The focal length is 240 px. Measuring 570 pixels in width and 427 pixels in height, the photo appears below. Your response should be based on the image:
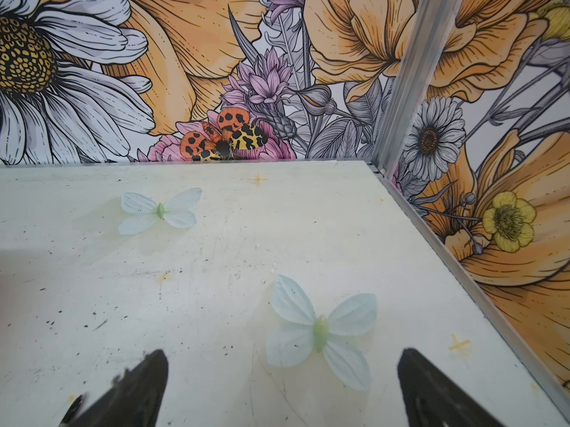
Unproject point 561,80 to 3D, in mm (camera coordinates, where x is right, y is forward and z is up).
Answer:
(270, 238, 122)

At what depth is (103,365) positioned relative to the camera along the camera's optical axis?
18.1 centimetres

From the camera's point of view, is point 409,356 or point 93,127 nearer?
point 409,356

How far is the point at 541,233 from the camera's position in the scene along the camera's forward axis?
253mm

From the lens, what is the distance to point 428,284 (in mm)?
260

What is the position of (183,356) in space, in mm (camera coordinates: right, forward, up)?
(-82, 192, -109)

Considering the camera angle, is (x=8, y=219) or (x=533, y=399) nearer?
(x=533, y=399)

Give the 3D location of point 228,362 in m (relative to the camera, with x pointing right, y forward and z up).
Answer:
(-0.046, 0.191, -0.113)

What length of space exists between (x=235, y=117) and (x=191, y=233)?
0.709ft

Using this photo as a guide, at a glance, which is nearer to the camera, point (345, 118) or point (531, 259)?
point (531, 259)

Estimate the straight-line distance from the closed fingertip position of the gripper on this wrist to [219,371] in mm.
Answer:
124

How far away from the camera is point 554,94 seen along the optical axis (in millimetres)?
243

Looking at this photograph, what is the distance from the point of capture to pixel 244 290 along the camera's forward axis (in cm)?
23.9

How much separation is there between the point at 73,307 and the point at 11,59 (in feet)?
1.084

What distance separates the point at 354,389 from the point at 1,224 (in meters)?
0.410

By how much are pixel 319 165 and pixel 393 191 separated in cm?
12.5

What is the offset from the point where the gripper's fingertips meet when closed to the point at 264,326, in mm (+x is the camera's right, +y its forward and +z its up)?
(-18, 121, -43)

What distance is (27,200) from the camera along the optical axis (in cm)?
30.6

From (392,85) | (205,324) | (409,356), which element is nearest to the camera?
(409,356)

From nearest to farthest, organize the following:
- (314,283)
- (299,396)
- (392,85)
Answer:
(299,396), (314,283), (392,85)

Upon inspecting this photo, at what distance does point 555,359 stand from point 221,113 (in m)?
0.509

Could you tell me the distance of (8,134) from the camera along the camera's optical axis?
0.367 m

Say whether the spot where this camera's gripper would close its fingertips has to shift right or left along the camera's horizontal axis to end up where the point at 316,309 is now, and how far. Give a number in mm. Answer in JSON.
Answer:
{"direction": "right", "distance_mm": 31}

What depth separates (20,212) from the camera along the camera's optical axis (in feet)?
0.955

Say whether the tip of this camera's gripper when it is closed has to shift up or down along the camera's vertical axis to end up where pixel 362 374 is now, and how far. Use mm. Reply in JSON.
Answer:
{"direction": "down", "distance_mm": 70}

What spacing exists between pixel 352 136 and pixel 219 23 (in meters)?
0.279

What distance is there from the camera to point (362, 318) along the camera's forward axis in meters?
0.226
